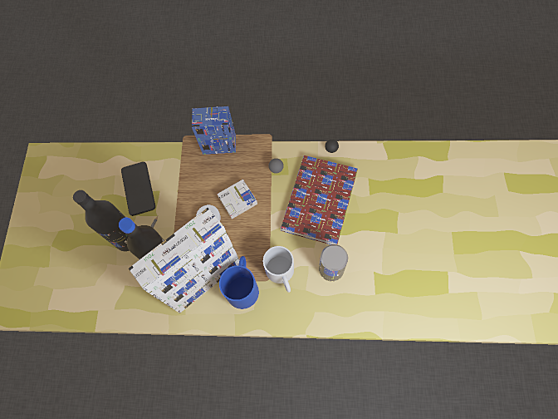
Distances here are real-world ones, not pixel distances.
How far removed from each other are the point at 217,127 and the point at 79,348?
4.249ft

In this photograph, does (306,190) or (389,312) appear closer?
(389,312)

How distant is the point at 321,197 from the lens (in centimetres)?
129.1

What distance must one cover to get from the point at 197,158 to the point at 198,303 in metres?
0.427

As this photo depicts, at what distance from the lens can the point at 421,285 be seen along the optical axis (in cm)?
121.4

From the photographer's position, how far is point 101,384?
1.925 metres

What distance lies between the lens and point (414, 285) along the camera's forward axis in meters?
1.215

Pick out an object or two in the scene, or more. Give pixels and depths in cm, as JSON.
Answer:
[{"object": "mug", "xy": [239, 286], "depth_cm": 122.9}, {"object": "bottle", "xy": [103, 219], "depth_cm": 109.3}, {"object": "can", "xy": [333, 263], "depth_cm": 112.1}]

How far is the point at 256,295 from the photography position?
1.179 meters

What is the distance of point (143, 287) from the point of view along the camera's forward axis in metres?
0.931

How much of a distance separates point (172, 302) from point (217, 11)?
2018 mm

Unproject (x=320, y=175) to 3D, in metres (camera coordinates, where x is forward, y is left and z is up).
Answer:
(1.315, -0.117, 0.094)

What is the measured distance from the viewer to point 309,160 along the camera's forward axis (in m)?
1.333

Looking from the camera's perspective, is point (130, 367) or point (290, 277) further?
point (130, 367)

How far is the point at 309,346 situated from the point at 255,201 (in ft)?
2.955

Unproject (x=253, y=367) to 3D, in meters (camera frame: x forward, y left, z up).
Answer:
(1.924, 0.104, -0.650)

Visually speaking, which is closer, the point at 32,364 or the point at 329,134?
the point at 32,364

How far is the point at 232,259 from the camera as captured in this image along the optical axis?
1.177 m
